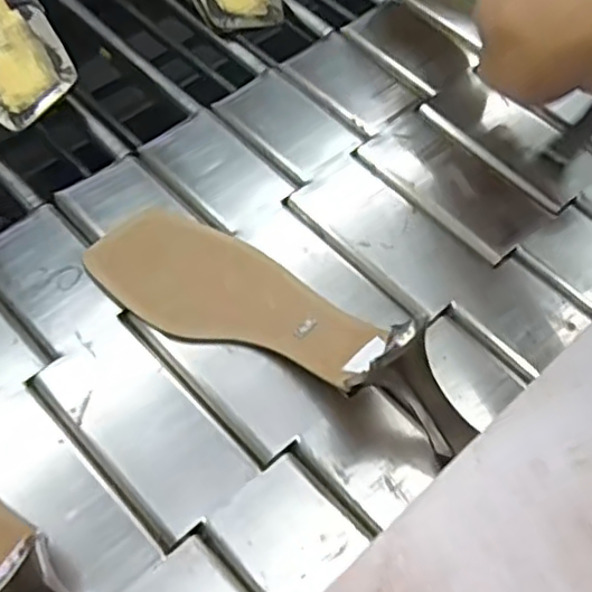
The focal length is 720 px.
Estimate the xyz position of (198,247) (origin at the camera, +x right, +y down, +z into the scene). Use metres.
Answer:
(-0.058, -0.028, 0.434)

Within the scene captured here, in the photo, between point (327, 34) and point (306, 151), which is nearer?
point (306, 151)

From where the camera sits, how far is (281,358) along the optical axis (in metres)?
0.40

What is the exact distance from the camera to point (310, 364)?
38.5cm

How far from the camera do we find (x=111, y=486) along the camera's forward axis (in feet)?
1.19

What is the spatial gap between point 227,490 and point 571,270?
0.26 metres

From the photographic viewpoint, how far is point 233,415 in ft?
1.26

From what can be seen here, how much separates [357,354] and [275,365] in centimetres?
5.0

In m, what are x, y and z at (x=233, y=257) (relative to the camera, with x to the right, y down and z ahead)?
(-0.037, -0.022, 0.432)

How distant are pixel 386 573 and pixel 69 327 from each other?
23.0cm

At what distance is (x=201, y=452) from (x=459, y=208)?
0.23 meters

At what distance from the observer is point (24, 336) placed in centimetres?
41.1

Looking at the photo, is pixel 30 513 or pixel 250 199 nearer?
pixel 30 513

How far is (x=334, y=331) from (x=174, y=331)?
0.298ft

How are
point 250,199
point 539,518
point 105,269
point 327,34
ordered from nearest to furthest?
point 539,518 < point 105,269 < point 250,199 < point 327,34

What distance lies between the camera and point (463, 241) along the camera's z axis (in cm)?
46.3

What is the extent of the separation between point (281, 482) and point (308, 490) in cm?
1.5

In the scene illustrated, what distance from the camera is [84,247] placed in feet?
1.46

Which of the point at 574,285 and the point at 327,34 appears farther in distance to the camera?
the point at 327,34

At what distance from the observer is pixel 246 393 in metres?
0.39

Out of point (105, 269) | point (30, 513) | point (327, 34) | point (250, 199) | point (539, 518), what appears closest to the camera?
point (539, 518)

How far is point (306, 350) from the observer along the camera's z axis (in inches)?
15.40

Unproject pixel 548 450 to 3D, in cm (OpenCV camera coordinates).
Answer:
(11.5, 7.0, 32.0)
